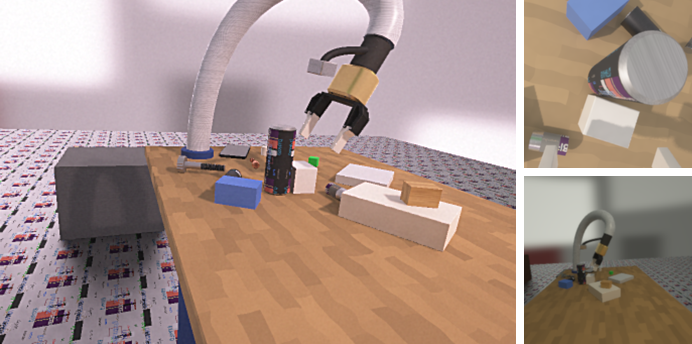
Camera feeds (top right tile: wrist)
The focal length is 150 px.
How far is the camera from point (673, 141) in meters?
0.270

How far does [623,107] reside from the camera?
188 mm

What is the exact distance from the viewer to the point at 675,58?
0.114 metres

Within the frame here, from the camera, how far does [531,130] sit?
7.97 inches

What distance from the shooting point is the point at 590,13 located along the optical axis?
0.642 ft

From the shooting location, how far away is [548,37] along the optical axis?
21.4cm

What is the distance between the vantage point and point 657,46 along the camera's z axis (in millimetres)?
111

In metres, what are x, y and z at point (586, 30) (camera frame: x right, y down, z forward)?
(-0.031, -0.074, 0.207)

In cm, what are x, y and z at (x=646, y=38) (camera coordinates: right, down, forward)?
(2.5, -3.1, 10.8)

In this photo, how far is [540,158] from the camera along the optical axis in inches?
8.07

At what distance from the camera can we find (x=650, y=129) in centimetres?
25.8
